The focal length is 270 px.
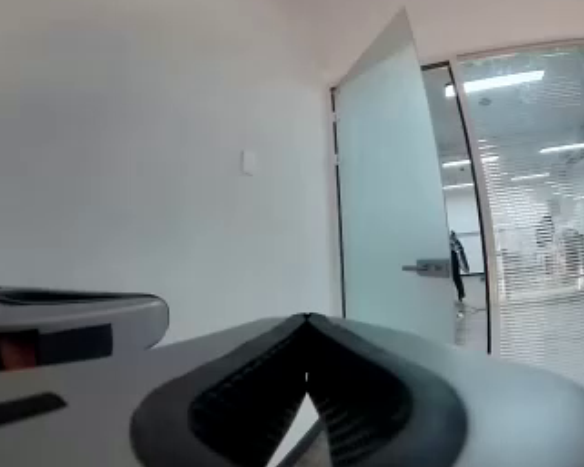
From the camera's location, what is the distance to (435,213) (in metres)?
1.009

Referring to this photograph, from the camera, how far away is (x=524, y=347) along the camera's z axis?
125.2 cm

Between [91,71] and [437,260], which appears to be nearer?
[91,71]

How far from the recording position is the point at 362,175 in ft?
4.985

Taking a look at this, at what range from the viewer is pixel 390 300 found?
1320 mm

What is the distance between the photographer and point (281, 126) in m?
1.279

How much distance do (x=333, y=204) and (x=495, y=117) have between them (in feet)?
3.902

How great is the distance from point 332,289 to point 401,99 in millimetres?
1185

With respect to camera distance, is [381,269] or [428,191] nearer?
[428,191]

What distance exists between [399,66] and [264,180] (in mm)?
881

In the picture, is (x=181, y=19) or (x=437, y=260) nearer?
(x=181, y=19)

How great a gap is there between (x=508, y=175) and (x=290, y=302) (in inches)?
55.68

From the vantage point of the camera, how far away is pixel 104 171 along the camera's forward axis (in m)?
0.583

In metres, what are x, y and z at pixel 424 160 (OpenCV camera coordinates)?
(0.560, -0.292, 1.044)

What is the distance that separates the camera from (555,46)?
1.077 meters

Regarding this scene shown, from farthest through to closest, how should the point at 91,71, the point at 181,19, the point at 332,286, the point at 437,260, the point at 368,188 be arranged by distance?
the point at 332,286
the point at 368,188
the point at 437,260
the point at 181,19
the point at 91,71

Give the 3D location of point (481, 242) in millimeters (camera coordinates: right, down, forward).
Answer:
(1078, 91, 1390)

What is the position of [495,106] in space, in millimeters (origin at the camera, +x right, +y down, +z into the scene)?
(1277, -745, 1319)

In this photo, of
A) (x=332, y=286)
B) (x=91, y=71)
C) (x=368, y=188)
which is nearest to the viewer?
(x=91, y=71)

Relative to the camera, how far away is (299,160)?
143.9 cm

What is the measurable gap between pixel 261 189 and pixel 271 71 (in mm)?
625

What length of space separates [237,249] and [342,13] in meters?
2.146

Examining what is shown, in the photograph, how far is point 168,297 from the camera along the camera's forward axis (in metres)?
0.747
